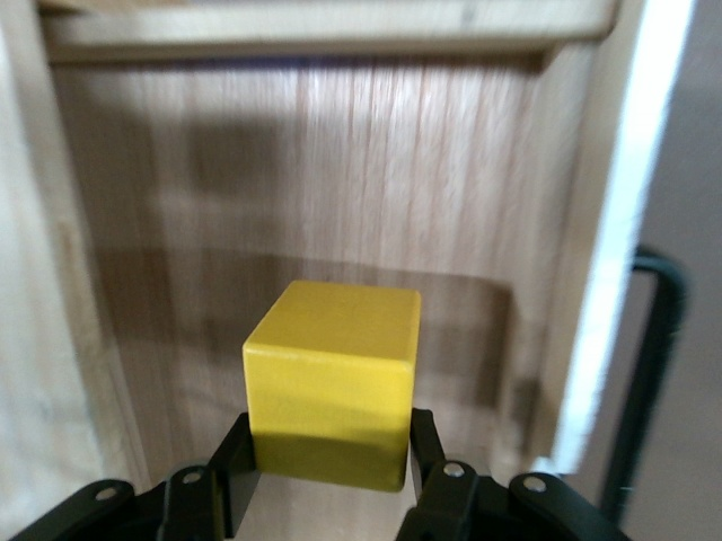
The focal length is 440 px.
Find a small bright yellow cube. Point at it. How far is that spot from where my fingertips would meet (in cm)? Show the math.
Where the fingertips would meet: at (335, 431), depth ≈ 16.4 cm
Small bright yellow cube: at (329, 357), depth ≈ 12.4 cm
Forward = object depth - fingertip depth = 12.4 - 16.4 = -4.0 cm
Right of the fingertips ≈ 0.1 cm
Down from the fingertips ≈ -3.5 cm
Total distance = √(forward² + right² + down²) = √((-4.0)² + 0.1² + (-3.5)²) = 5.3 cm
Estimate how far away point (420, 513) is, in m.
0.090
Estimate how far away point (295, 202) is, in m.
0.200
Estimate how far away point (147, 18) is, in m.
0.149
